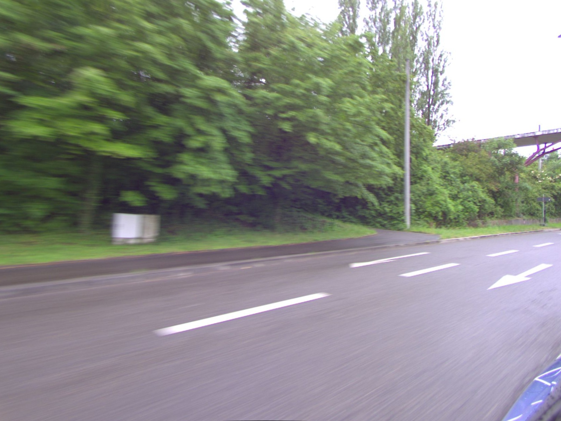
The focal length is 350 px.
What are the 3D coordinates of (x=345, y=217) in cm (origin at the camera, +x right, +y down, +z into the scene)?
(464, 51, 2534)

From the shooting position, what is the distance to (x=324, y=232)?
57.4ft

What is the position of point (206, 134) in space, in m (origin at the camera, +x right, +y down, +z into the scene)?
(-2.22, -2.19, 10.33)

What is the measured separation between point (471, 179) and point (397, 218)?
8415mm

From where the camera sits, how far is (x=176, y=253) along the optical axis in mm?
10331

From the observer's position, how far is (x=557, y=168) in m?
42.3

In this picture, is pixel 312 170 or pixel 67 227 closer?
pixel 67 227

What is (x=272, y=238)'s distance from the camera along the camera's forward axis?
14.2 meters

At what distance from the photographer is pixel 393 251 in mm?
12930

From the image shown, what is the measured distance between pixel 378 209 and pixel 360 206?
147 cm

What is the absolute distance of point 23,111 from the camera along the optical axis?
28.0 feet

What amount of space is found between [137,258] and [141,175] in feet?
16.3

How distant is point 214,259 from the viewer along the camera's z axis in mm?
9232

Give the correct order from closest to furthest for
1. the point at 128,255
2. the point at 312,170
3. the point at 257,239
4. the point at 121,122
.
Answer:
the point at 128,255
the point at 121,122
the point at 257,239
the point at 312,170

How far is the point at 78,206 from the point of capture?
36.8 feet

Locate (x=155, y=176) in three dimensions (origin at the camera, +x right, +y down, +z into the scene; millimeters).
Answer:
(-4089, -1064, 11239)

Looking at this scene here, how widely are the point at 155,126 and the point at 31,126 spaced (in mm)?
3543

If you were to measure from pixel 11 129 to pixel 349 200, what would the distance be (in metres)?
22.2

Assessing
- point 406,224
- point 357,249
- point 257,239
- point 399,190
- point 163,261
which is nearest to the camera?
point 163,261

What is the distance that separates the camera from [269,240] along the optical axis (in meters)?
13.6

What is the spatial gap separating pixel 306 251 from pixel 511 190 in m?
26.7

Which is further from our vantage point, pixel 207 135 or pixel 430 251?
pixel 430 251

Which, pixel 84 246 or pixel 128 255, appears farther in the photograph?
pixel 84 246
